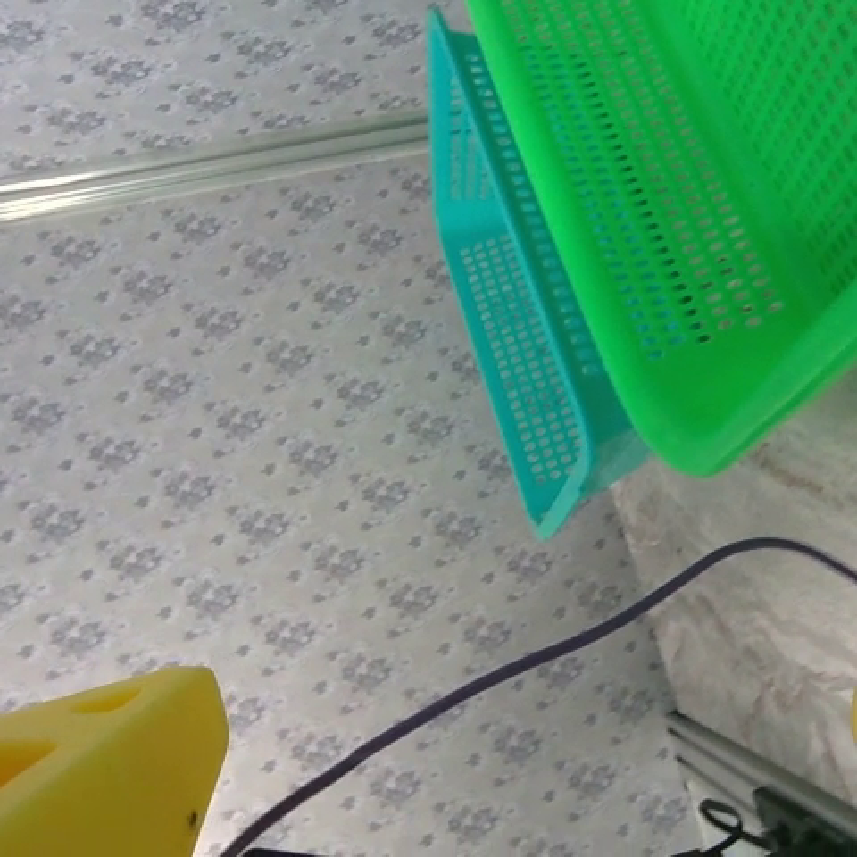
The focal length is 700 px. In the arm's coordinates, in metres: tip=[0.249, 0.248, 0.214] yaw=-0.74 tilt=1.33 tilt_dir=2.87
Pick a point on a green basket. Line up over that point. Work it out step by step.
Green basket: pixel (795, 197)
Going straight down, the gripper lands: right of the image
Gap right in the image ≈ -0.206 m
Gap up in the image ≈ -0.085 m
Image right, in the arm's axes = (cos(yaw), sin(yaw)) = (cos(-0.74), sin(-0.74)) = (0.738, -0.674)
Image up, in the arm's axes = (-sin(yaw), cos(yaw)) = (0.674, 0.738)
Move = gap right × image right + gap up × image up = -0.206 × (0.738, -0.674) + (-0.085) × (0.674, 0.738) = (-0.209, 0.076) m
New position = tip + move = (0.249, 0.248) + (-0.209, 0.076) = (0.040, 0.324) m
Length of the move = √((-0.209)² + 0.076²) = 0.222 m
Lined up before the move (within 0.02 m)? 0.222 ≥ 0.02, so no
